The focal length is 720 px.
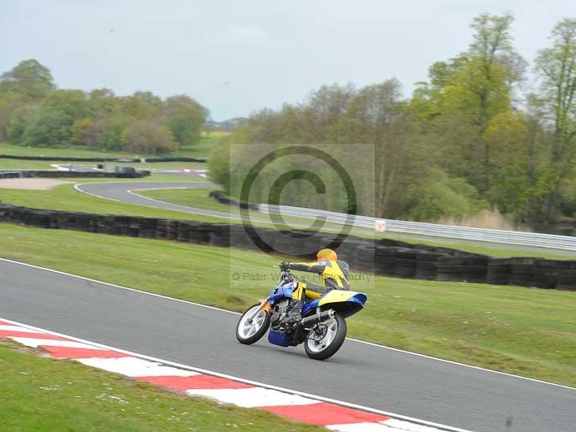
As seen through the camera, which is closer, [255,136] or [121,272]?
[121,272]

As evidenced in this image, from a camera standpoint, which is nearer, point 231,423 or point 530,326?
point 231,423

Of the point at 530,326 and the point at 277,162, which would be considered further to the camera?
the point at 277,162

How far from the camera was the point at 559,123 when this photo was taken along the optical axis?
48145 millimetres

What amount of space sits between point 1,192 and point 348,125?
62.3 feet

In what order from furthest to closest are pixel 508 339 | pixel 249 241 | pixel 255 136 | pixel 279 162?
pixel 255 136, pixel 279 162, pixel 249 241, pixel 508 339

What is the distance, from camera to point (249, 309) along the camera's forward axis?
9.75m

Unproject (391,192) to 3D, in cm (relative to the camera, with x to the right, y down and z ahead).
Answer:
(577, -133, 3967)

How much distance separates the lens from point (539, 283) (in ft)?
55.9

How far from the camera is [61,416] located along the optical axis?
5225mm

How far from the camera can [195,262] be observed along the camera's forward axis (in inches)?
702

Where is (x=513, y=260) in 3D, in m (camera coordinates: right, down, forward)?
(5.53, 1.09, 17.50)

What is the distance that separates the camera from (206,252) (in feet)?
67.0

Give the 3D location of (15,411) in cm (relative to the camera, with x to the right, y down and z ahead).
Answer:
(-197, 141, 522)

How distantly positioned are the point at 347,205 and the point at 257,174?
7057 millimetres

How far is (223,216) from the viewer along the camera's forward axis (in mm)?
38639

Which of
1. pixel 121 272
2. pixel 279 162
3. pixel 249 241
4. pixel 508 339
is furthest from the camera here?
pixel 279 162

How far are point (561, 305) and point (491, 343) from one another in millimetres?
4108

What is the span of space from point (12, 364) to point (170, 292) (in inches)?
264

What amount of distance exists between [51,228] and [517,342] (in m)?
16.8

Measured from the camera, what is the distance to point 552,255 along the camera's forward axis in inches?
1182

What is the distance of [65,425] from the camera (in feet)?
16.5

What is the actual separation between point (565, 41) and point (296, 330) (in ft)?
147
